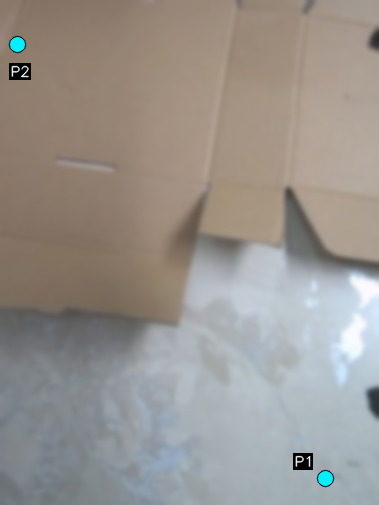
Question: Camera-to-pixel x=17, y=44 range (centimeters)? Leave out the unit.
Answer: 25.3

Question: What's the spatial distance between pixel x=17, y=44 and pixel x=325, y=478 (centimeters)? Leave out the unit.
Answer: 33.7

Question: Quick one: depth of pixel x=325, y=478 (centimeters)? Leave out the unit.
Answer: 20.2

